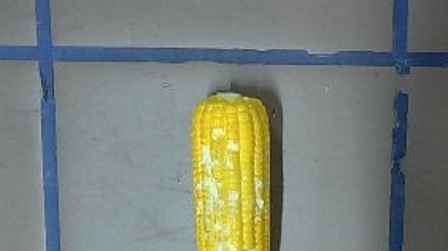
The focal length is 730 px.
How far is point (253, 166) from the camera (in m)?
0.474
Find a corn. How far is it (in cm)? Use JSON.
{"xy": [235, 223], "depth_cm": 47.6}
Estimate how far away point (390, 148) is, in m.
0.504
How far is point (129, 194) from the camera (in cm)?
51.4
